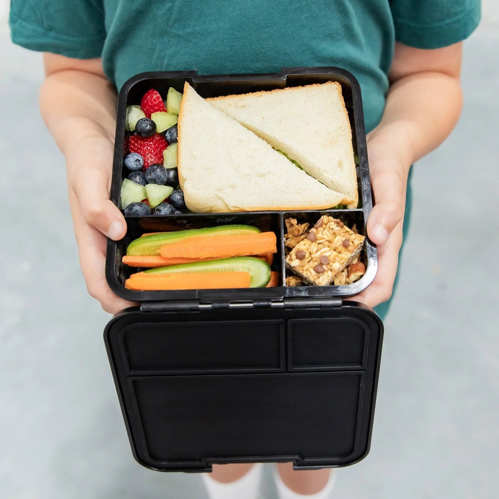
> At what distance from the camera does the white bread slice at column 237, row 166 appear? No need to be exact. Spell it out.
fifty-six centimetres
> Need depth of the strawberry at column 149, row 149 from the camera. No need to be exact. Spell it out.
fifty-seven centimetres
> Which is the closer of the two, the surface at column 110, row 98 or the carrot stick at column 188, row 281?
the carrot stick at column 188, row 281
> Judge whether the lunchbox lid lies more than 30 centimetres away from the camera. (Y/N)
Y
> How far is the surface at column 127, row 185 from me, looking through this camera? No need to be exact. Spell it out.
fifty-four centimetres
